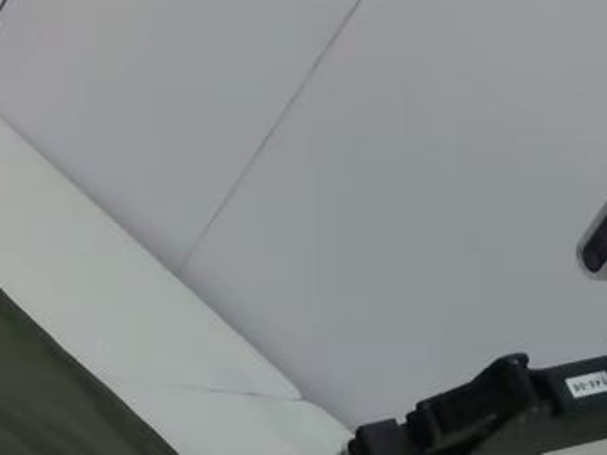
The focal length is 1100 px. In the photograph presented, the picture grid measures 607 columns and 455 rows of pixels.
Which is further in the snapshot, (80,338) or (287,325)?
(287,325)

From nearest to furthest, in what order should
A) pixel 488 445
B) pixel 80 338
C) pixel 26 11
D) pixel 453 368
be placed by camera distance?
pixel 488 445 → pixel 80 338 → pixel 453 368 → pixel 26 11

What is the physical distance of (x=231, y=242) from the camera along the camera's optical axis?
1075mm

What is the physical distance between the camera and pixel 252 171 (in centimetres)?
107.4

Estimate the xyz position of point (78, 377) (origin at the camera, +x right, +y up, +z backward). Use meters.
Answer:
(-0.136, -0.092, -0.662)

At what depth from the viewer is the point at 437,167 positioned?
989 millimetres

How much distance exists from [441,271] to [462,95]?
15.5 cm

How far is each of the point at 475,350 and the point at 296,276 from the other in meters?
0.183

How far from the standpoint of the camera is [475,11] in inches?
38.95

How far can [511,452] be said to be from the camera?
0.543 metres

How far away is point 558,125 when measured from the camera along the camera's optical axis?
94.4cm

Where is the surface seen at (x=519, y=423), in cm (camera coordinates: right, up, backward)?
(9.8, -9.0, -52.3)

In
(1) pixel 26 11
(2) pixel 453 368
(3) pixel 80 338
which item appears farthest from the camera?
(1) pixel 26 11

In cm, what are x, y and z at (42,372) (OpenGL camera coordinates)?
(-15.4, -8.6, -64.2)

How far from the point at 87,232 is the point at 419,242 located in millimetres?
307

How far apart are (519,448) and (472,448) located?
0.022m

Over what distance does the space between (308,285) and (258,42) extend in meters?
0.248

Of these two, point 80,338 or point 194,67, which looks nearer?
point 80,338

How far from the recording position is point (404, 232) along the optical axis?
0.995m

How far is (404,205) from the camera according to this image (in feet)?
3.274

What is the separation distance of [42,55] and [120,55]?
0.354ft

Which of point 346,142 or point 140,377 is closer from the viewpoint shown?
point 140,377

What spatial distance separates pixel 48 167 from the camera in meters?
1.157
